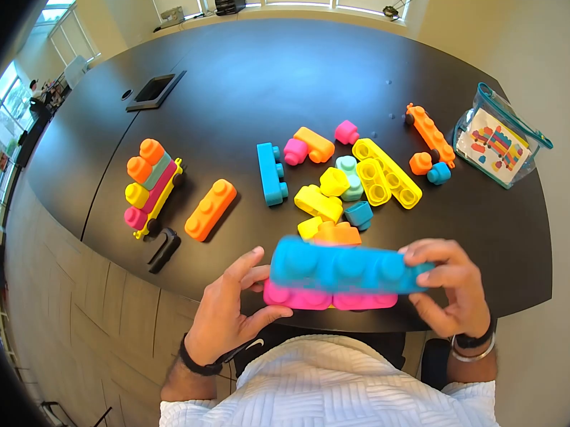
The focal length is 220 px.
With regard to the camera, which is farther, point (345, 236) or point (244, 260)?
point (345, 236)

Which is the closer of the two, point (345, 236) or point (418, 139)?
point (345, 236)

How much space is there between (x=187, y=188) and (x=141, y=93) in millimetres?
571

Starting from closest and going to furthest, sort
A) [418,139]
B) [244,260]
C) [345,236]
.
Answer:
[244,260]
[345,236]
[418,139]

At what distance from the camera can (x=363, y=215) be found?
0.384 m

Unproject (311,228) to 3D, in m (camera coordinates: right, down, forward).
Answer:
(0.046, 0.026, 0.384)

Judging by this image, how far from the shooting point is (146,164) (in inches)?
14.85

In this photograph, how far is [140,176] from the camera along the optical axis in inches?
14.82

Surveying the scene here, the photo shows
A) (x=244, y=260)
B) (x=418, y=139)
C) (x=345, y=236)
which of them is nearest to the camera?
(x=244, y=260)

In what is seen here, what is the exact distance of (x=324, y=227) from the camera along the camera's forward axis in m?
0.357

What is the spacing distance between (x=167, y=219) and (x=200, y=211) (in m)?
0.127

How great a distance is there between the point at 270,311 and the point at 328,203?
23.0cm

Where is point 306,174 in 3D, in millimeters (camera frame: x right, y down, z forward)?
(47, -86, 484)

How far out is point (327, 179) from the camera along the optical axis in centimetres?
39.9

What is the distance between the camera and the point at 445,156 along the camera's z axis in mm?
417

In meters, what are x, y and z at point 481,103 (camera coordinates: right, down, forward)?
(0.486, -0.280, 0.337)

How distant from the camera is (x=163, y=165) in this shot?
419mm

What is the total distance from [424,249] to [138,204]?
1.657 feet

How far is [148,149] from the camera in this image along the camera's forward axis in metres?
0.371

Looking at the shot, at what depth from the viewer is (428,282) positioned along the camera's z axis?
16.4 cm

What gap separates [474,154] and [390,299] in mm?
491

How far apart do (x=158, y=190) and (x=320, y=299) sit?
0.404m
